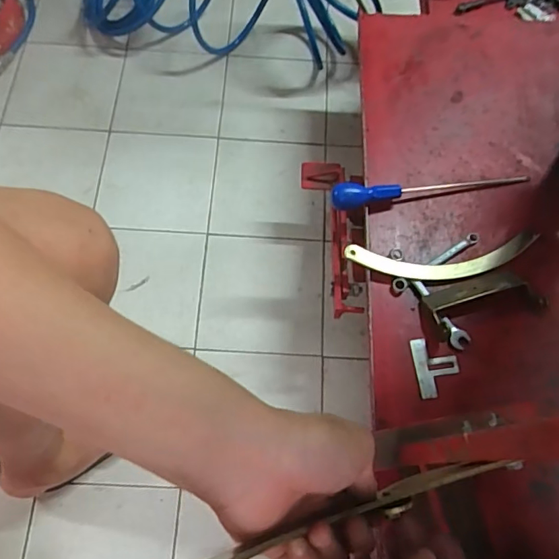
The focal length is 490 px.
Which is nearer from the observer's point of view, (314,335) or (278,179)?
(314,335)

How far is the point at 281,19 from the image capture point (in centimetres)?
95.9

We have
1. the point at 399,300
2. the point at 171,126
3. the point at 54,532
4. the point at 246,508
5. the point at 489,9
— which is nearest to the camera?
the point at 246,508

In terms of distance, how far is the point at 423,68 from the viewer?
2.401ft

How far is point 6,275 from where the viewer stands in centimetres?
23.4

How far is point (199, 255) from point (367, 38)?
43.0 centimetres

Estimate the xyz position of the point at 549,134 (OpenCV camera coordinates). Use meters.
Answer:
(0.375, -0.202, 0.679)

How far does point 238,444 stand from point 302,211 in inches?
25.19

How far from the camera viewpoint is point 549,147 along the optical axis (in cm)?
67.3

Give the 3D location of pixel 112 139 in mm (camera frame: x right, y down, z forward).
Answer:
(-305, -256, 890)

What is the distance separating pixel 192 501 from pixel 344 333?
328 millimetres

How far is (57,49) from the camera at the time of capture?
37.01 inches

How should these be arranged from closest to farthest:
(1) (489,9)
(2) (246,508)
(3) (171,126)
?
1. (2) (246,508)
2. (1) (489,9)
3. (3) (171,126)

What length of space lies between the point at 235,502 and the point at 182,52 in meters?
0.907

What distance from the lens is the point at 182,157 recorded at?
880 mm

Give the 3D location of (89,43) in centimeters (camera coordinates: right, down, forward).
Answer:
(-36.7, -45.7, 94.6)

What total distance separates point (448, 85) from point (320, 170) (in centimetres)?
22.3

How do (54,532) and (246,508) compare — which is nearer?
(246,508)

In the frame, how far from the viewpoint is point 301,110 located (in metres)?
0.906

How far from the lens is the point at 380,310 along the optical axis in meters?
0.604

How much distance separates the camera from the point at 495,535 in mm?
519

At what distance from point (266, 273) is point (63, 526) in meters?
0.466

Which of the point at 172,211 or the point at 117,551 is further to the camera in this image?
the point at 172,211
